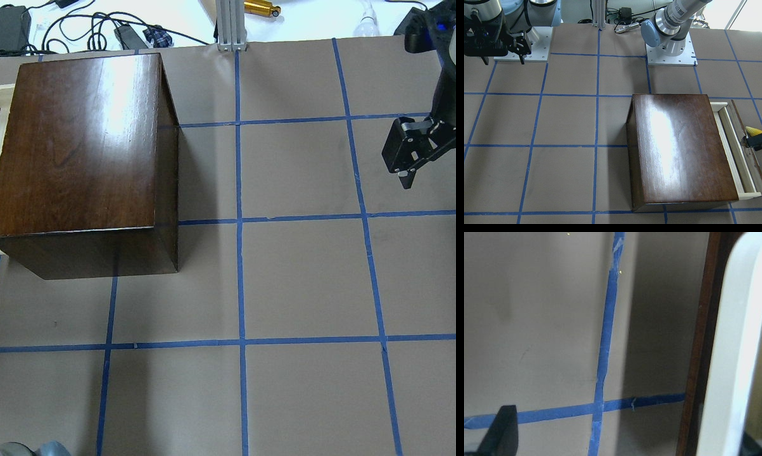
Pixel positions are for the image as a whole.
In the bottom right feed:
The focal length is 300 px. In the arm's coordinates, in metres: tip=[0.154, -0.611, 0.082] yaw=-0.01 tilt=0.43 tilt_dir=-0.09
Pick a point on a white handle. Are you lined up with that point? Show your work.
White handle: at (736, 340)
Where the gripper would land: (552, 360)
Error right in the picture ≈ 0.052 m
Error up in the picture ≈ 0.041 m
Picture right, in the arm's axes = (cos(yaw), sin(yaw)) = (cos(-0.01), sin(-0.01)) = (1.000, -0.010)
Picture up, in the arm's axes = (-sin(yaw), cos(yaw)) = (0.010, 1.000)
Move = error right · picture right + error up · picture up = 0.052 · (1.000, -0.010) + 0.041 · (0.010, 1.000) = (0.052, 0.040) m
Goal = tip + move = (0.154, -0.611) + (0.052, 0.040) = (0.206, -0.571) m
Distance to move = √(0.052² + 0.040²) = 0.066 m
Lined up (within 0.02 m)? 0.066 ≥ 0.02, so no
